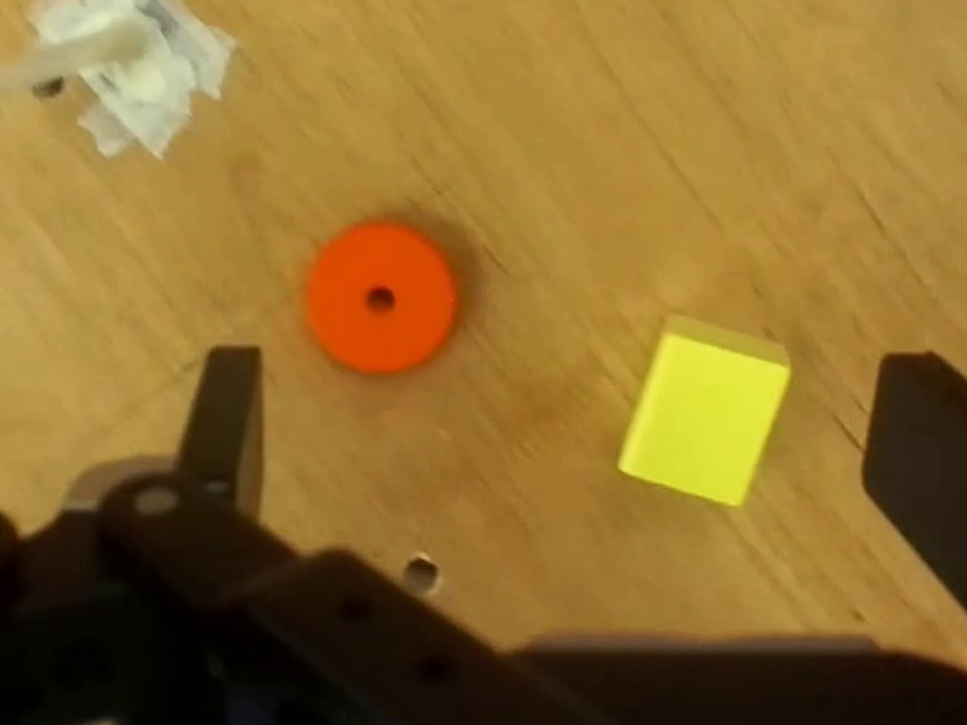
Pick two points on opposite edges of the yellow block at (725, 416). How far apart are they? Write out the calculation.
Physical size ≈ 2.9 cm
Edges: (641, 389), (771, 432)
Size in the image = √((771 − 641)² + (432 − 389)²) = 137 px
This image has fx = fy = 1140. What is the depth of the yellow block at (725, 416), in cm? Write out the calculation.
Depth = focal length × physical size / size in the image = 1140 × 2.9 / 137 = 24.1 cm
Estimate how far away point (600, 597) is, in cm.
28.9
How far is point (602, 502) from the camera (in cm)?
28.5
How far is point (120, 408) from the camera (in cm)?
29.5
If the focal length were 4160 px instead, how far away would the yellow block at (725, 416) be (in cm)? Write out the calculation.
Depth = focal length × physical size / size in the image = 4160 × 2.9 / 137 = 88.1 cm
